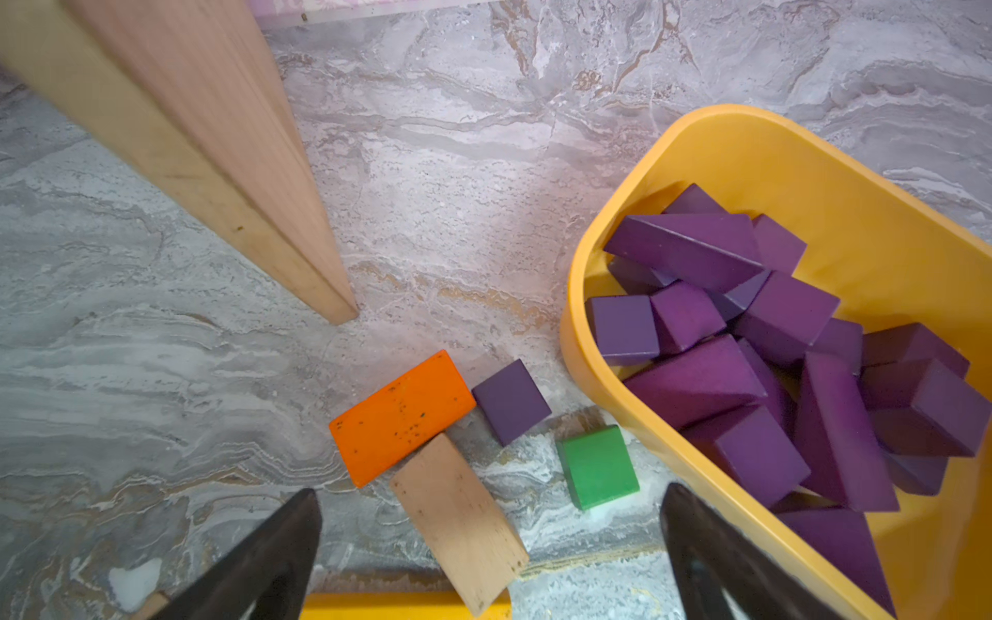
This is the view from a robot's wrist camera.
The orange block seen at 399,415, left or right of the fingertips, and how much, in centimetres? Reply in plain English.
From here, 4.1 centimeters to the left.

In the approach direction, what's the distance between the fingertips and the orange block seen at 399,415, in centimetres? Reply in plain English.
About 5.4 centimeters, forward only.

